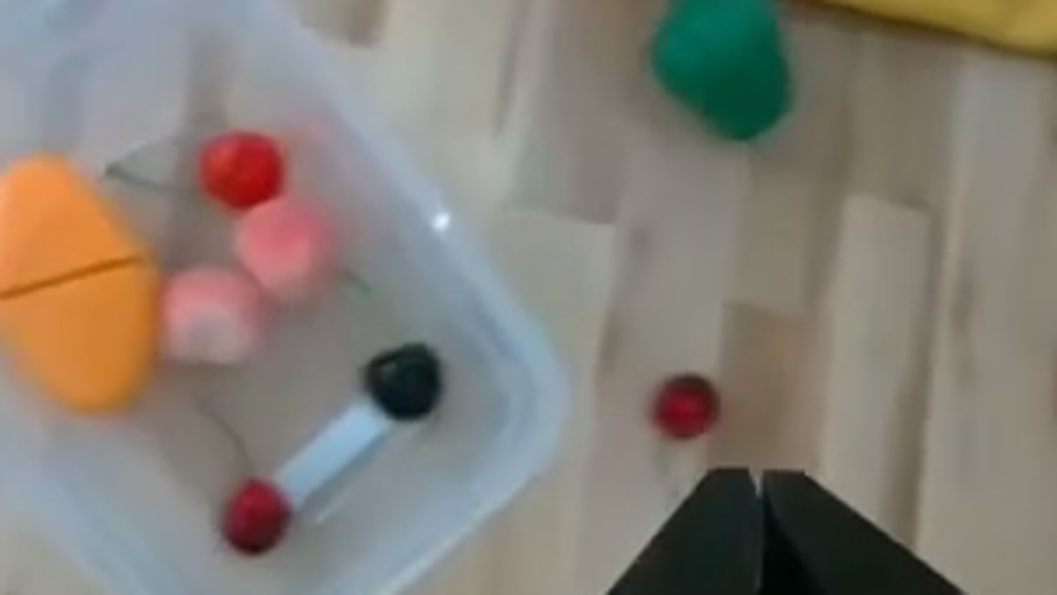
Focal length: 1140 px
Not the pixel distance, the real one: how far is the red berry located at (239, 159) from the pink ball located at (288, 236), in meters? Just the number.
0.030
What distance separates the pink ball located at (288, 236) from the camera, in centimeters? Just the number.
34.1
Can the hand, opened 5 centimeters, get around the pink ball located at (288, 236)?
yes
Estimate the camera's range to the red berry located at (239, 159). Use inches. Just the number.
13.7
